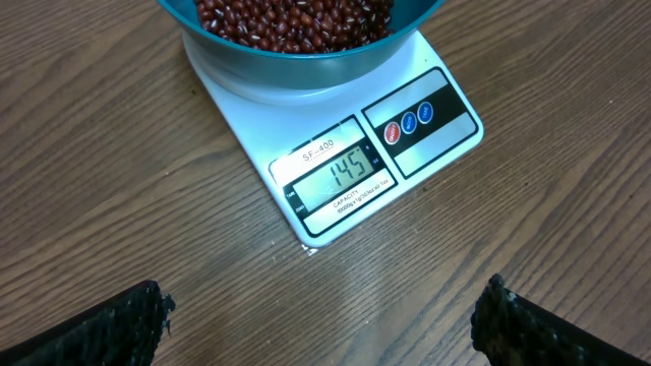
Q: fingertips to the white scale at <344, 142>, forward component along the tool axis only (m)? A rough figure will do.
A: 0.14 m
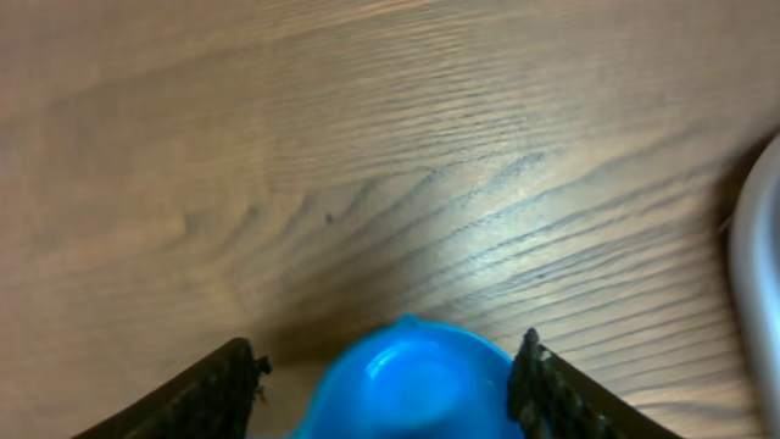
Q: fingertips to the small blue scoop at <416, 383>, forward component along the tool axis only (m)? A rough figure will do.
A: 0.06 m
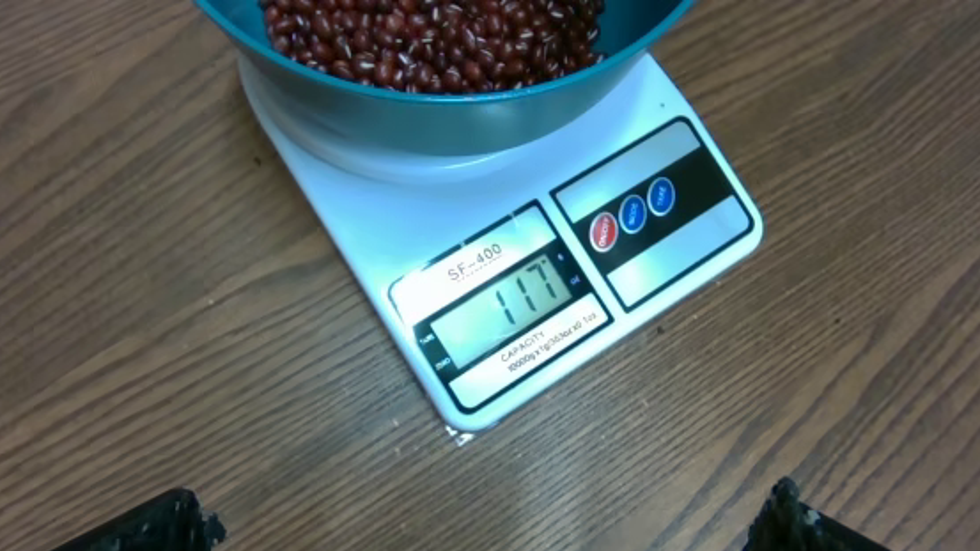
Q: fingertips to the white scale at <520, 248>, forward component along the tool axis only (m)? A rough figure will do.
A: 0.14 m
